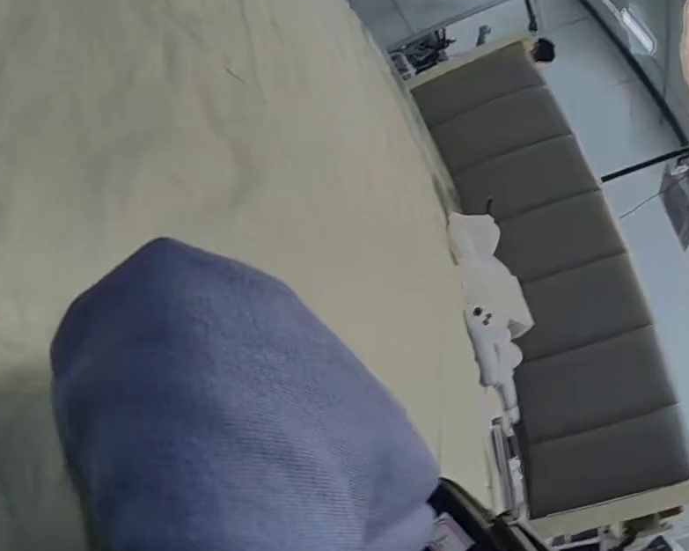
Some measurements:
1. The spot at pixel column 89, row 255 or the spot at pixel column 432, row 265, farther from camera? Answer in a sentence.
Between the spot at pixel column 89, row 255 and the spot at pixel column 432, row 265, the one lying at greater depth is the spot at pixel column 432, row 265.
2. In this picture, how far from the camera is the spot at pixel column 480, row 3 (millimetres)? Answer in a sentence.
The spot at pixel column 480, row 3 is at a depth of 2664 mm.
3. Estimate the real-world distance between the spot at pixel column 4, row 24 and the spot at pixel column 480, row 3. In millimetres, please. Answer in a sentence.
The distance from the spot at pixel column 4, row 24 to the spot at pixel column 480, row 3 is 3115 mm.
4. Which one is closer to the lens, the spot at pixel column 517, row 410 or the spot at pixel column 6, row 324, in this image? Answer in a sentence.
Weighing the spot at pixel column 517, row 410 against the spot at pixel column 6, row 324 for camera distance, the nearer is the spot at pixel column 6, row 324.
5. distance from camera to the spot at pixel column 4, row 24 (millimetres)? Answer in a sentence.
The z-distance from the camera to the spot at pixel column 4, row 24 is 118 mm.
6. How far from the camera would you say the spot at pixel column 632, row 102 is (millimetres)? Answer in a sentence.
Along the camera's viewing axis, the spot at pixel column 632, row 102 is 6577 mm out.
